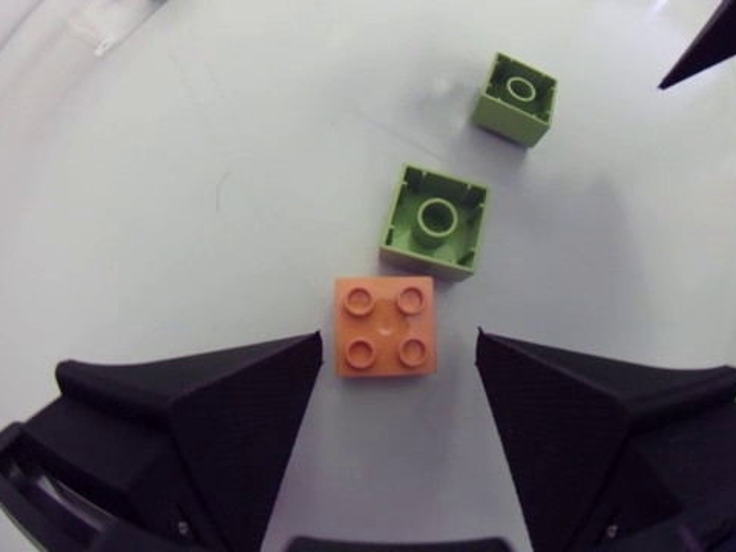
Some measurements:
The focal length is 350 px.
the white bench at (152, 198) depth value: 14cm
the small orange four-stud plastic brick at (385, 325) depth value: 11cm
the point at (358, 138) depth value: 14cm
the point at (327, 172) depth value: 14cm
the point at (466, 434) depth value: 12cm
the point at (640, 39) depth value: 16cm
